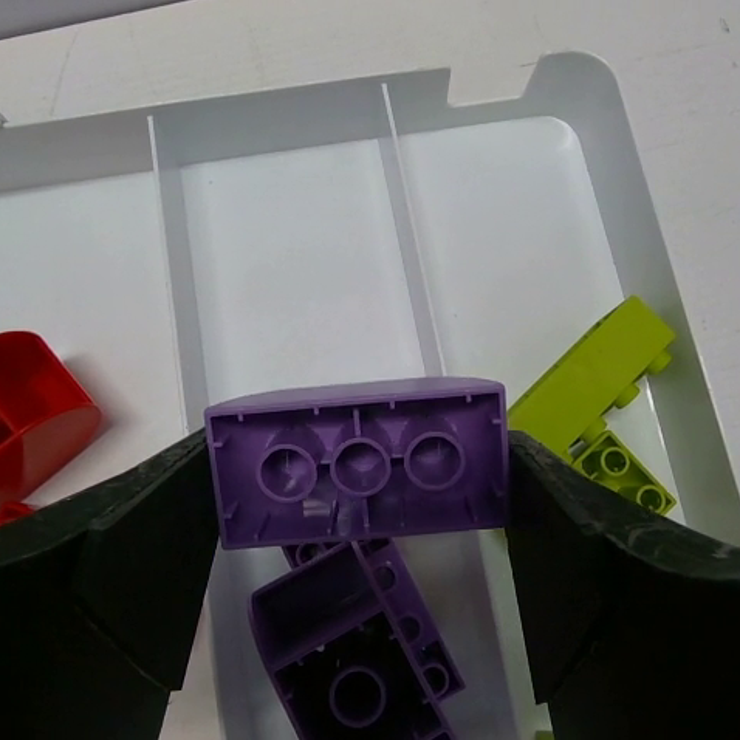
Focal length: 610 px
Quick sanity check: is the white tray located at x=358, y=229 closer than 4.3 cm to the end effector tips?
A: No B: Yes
A: No
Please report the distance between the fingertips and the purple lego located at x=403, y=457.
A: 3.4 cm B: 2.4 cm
B: 2.4 cm
